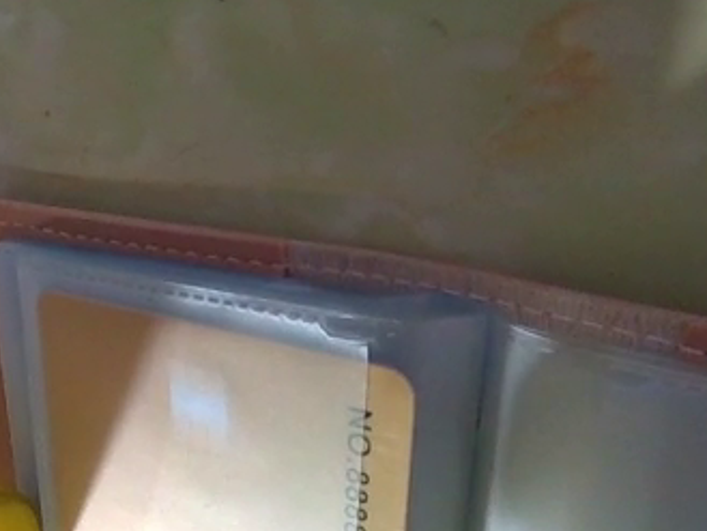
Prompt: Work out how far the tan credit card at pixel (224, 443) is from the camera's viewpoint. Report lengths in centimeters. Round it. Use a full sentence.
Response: Relative to the camera, the tan credit card at pixel (224, 443) sits at a depth of 10 cm.

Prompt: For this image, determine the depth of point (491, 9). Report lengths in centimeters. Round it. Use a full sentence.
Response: The distance from the camera to point (491, 9) is 9 cm.

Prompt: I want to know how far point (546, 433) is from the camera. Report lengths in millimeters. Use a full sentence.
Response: The distance between the lens and point (546, 433) is 82 mm.

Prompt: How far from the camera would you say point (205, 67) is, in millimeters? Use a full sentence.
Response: In this image, the depth of point (205, 67) is roughly 101 mm.

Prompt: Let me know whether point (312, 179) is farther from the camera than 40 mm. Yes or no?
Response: yes

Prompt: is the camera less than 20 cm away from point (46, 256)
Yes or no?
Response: yes

